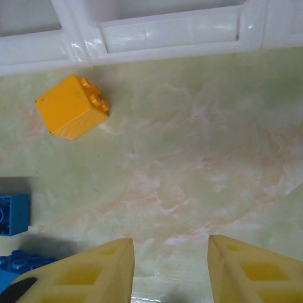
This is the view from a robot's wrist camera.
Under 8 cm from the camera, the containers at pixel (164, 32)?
no

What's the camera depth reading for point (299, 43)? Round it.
15 cm

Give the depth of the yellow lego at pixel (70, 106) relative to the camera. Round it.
19 cm

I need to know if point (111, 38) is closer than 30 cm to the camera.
yes

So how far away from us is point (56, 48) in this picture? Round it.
18 cm

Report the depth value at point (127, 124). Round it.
21 cm

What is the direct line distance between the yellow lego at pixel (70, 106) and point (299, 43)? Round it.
16 cm

